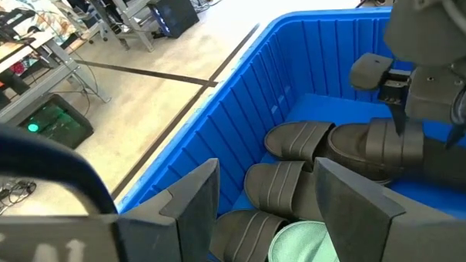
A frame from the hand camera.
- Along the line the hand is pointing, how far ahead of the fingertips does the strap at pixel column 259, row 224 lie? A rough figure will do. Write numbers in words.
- twenty centimetres
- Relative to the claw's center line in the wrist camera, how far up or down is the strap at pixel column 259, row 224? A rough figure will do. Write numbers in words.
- down by twenty-one centimetres
